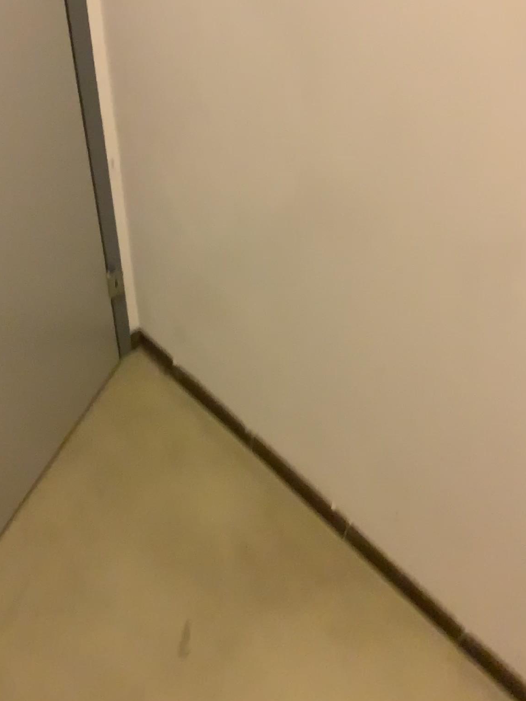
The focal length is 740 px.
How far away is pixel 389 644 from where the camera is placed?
1275mm

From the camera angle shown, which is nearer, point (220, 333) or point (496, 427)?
point (496, 427)

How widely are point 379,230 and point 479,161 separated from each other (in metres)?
0.19

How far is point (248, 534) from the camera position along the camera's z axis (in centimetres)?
139

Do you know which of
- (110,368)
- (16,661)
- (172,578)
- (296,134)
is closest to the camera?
(296,134)

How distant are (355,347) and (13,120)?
1.90 ft

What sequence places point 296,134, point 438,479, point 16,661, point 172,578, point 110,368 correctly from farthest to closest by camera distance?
1. point 110,368
2. point 172,578
3. point 16,661
4. point 438,479
5. point 296,134

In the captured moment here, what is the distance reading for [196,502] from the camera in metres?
1.43

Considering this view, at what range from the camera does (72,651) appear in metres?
1.24

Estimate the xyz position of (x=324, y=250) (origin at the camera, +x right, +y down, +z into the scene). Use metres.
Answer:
(0.08, -0.14, 1.01)

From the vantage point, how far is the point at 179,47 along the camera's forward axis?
100 centimetres

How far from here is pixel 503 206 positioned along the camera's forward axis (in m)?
0.75

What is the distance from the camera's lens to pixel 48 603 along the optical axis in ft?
4.24

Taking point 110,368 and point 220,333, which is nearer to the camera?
point 220,333

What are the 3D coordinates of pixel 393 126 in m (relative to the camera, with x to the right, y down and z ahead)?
(0.14, -0.24, 0.80)

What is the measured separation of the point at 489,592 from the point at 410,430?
285 mm

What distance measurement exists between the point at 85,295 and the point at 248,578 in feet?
1.99

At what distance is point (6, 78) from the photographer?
3.14ft

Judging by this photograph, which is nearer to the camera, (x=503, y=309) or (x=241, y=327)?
(x=503, y=309)

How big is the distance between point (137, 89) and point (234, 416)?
667mm

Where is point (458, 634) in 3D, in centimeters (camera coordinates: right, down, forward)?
(33, 47, 127)

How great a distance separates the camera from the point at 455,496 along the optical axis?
1.09 m

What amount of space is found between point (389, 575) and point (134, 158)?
0.86 m
